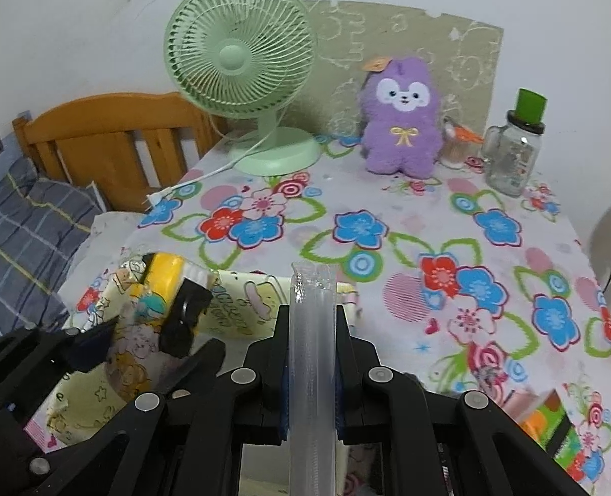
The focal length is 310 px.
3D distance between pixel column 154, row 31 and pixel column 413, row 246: 70 centimetres
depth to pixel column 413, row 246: 38 centimetres
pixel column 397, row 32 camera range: 45 centimetres
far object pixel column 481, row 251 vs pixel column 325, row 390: pixel column 481, row 251
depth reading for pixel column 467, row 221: 42 centimetres
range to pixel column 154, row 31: 51 centimetres
